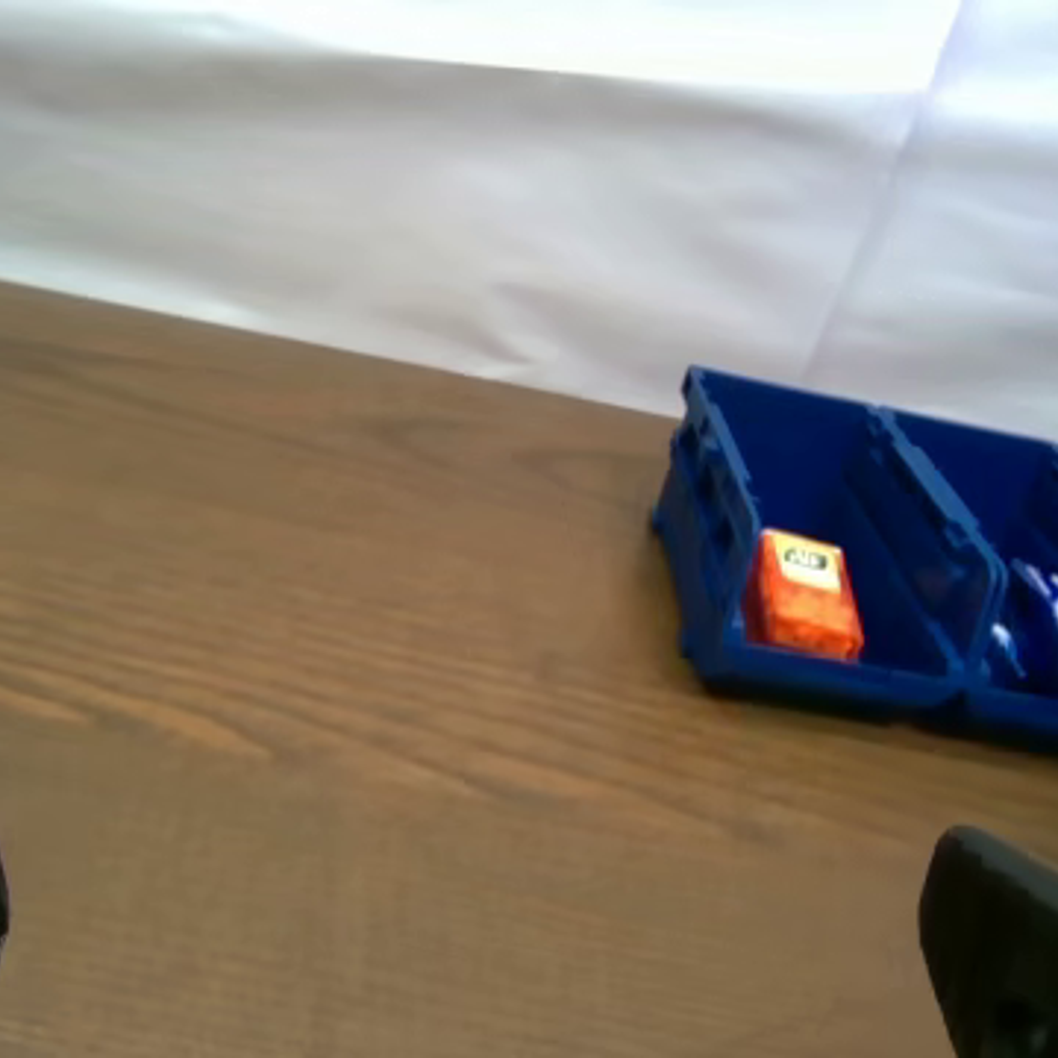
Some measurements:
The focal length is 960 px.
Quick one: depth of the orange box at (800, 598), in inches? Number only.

15

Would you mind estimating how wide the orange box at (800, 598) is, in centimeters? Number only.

4

